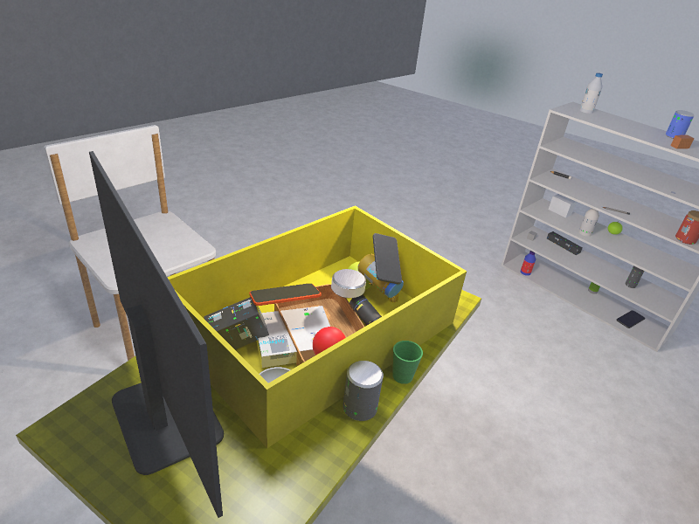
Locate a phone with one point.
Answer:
[386, 258]

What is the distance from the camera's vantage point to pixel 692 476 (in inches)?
76.49

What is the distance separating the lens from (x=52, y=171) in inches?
74.08

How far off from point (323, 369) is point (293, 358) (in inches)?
7.19

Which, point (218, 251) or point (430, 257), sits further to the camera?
point (218, 251)

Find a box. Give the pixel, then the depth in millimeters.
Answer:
(280,340), 1203 millimeters

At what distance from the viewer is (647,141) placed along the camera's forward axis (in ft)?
7.317

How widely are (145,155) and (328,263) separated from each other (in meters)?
1.048

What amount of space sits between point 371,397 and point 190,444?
36.4 cm

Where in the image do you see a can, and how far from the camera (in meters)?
(363,390), 1.029 meters

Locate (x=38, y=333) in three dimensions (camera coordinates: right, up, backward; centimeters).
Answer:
(-135.3, -30.9, -225.2)

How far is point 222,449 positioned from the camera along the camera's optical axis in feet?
3.294

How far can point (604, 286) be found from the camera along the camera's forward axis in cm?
258.8

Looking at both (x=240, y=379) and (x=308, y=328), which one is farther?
(x=308, y=328)

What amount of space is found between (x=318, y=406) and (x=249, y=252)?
0.424m

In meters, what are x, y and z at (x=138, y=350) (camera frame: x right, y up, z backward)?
(-0.365, -0.154, -0.898)

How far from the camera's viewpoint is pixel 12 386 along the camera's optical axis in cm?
201.0

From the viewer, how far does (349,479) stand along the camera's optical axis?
71.22 inches

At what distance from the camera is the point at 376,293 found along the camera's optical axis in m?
1.446

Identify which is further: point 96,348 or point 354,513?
point 96,348
